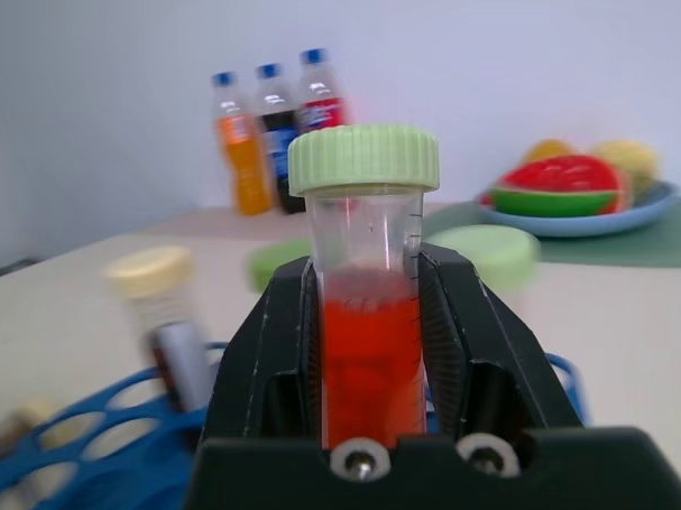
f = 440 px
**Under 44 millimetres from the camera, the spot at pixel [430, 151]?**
No

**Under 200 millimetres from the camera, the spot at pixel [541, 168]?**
No

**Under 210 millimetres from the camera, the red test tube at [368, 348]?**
Yes

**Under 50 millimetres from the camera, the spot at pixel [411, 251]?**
No

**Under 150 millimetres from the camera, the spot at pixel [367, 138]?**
Yes

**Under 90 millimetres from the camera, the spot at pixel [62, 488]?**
No

